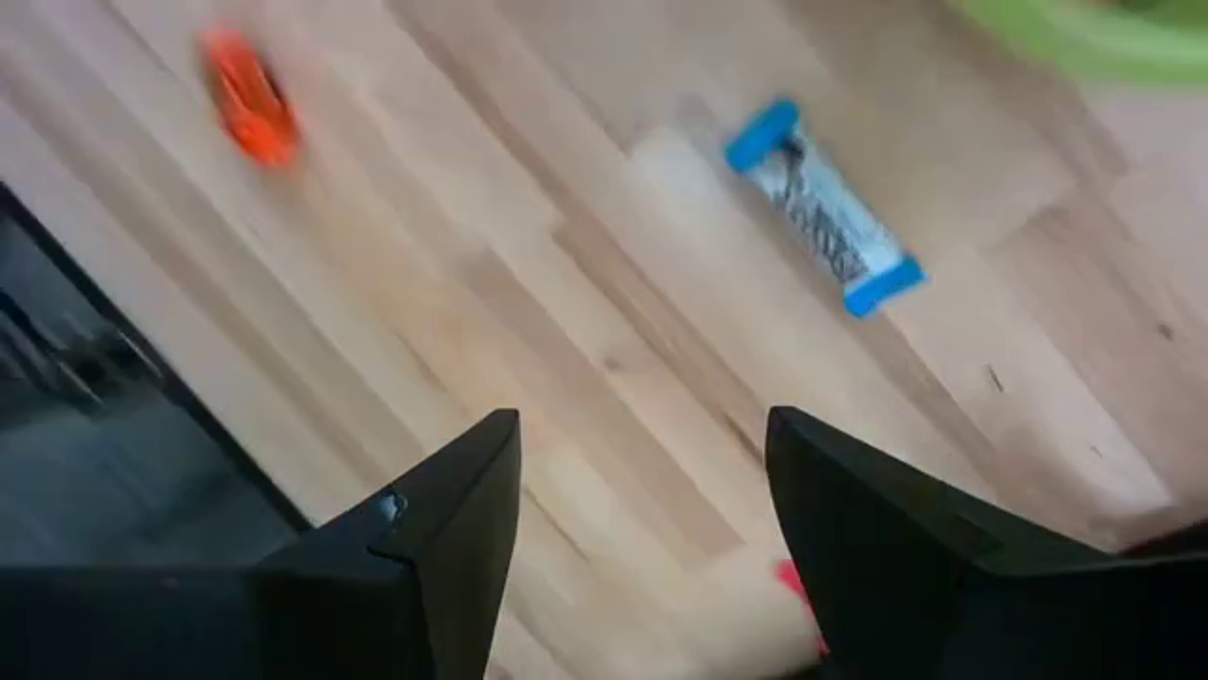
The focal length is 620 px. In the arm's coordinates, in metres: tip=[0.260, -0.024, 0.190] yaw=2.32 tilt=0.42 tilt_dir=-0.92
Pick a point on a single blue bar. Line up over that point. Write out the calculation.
Single blue bar: at (825, 210)
Going straight down, the gripper lands at: (796, 256)
Error right in the image ≈ 0.011 m
Error up in the image ≈ 0.022 m
Image right, in the arm's axes = (cos(yaw), sin(yaw)) = (cos(2.32), sin(2.32)) = (-0.681, 0.732)
Image up, in the arm's axes = (-sin(yaw), cos(yaw)) = (-0.732, -0.681)
Move = error right * image right + error up * image up = 0.011 * (-0.681, 0.732) + 0.022 * (-0.732, -0.681) = (-0.024, -0.007) m
Target = tip + move = (0.260, -0.024) + (-0.024, -0.007) = (0.236, -0.031) m
Distance to move = sqrt((-0.024)^2 + (-0.007)^2) = 0.025 m
Already lined up (within 0.02 m)? 0.025 >= 0.02, so no
